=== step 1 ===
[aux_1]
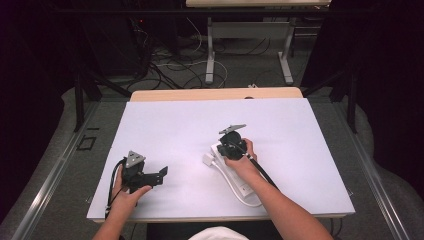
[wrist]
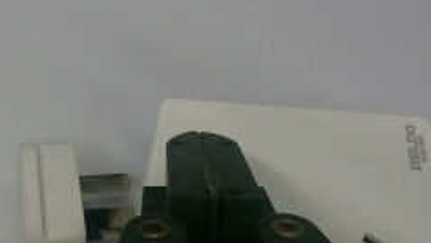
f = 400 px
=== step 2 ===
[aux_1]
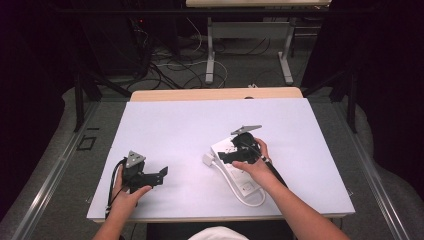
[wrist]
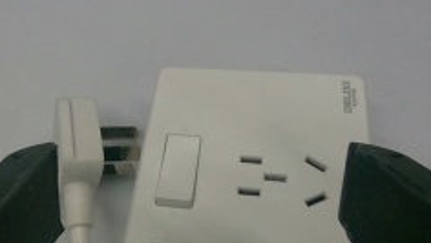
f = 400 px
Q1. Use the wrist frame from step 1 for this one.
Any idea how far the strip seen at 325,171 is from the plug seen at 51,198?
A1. ~7.8 centimeters

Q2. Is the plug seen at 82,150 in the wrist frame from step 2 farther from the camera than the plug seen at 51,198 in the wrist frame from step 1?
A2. yep

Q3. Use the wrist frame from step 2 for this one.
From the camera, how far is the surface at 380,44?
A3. ~20.8 centimeters

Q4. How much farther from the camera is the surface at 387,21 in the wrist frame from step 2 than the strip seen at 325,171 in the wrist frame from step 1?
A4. 9.6 centimeters

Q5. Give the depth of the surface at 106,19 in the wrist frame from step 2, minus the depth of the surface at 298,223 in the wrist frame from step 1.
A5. 15.1 centimeters

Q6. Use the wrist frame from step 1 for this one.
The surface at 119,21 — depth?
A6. ~17.9 centimeters

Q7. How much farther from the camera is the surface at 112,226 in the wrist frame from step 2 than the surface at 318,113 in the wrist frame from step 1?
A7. 3.4 centimeters

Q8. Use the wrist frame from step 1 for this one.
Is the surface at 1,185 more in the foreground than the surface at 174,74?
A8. yep

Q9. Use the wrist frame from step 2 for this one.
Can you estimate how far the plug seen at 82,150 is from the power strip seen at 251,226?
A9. ~6.7 centimeters

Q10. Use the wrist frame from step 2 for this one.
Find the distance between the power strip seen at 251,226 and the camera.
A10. ~13.8 centimeters

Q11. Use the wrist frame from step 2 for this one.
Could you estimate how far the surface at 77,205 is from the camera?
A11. ~14.3 centimeters

